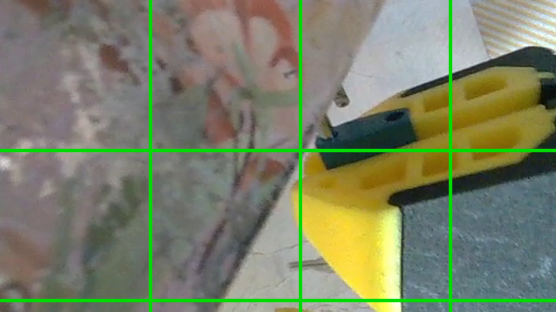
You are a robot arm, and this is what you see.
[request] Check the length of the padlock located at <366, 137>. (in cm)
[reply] Looks like 2.3 centimeters.
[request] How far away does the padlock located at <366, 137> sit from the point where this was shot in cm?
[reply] About 11.7 centimeters.
